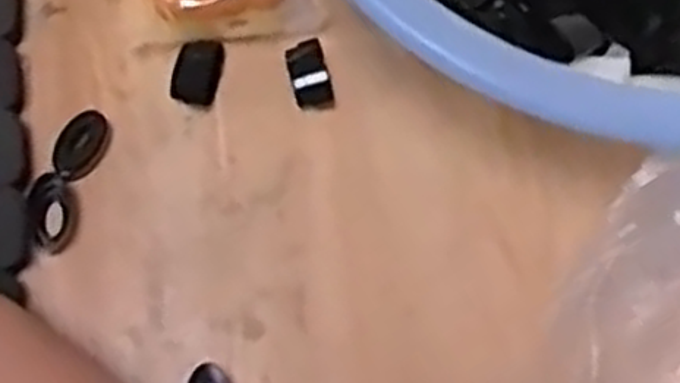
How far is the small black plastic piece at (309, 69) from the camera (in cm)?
51.4
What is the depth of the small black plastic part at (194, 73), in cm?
51.0
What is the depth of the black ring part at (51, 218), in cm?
47.9
